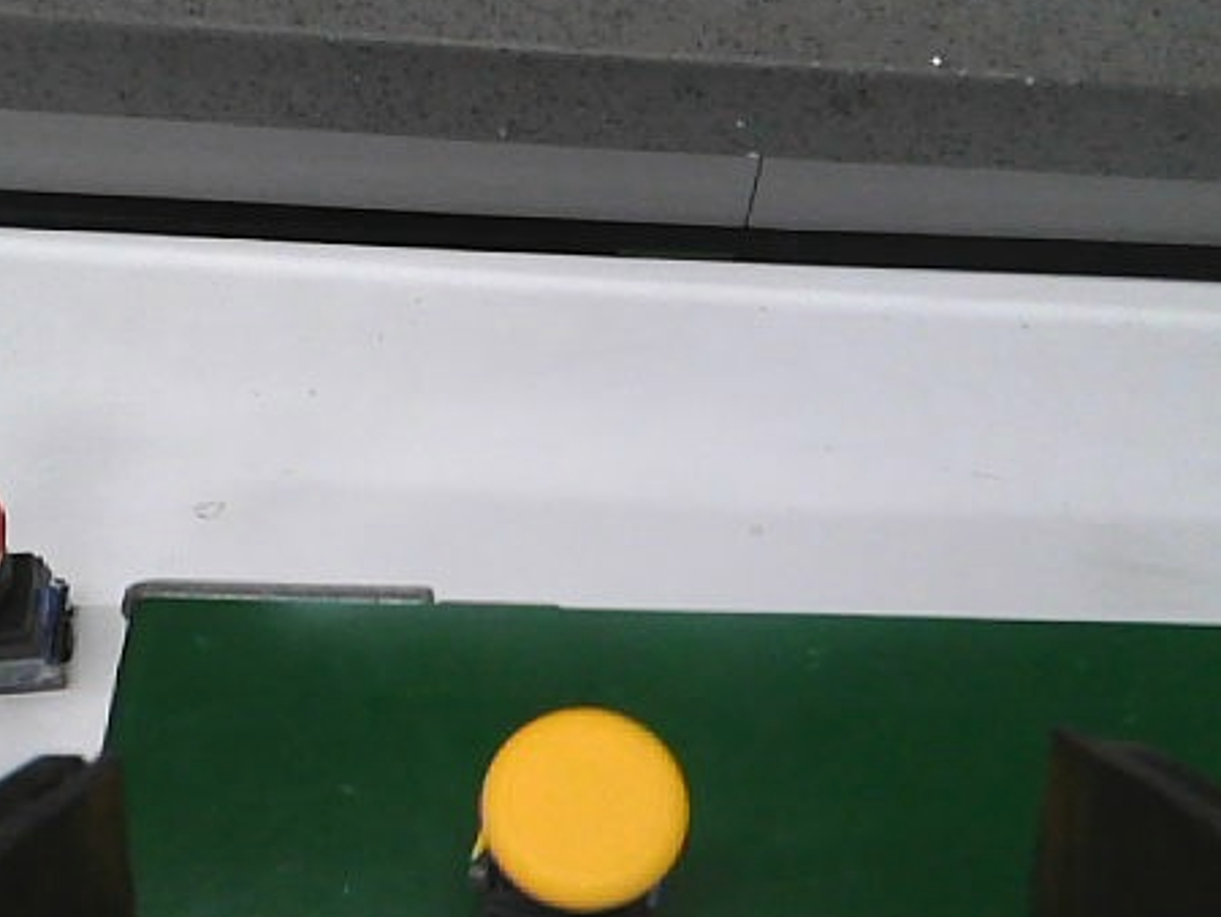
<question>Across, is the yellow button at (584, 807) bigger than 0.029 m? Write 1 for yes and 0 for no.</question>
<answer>1</answer>
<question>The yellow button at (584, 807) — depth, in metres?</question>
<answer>0.264</answer>
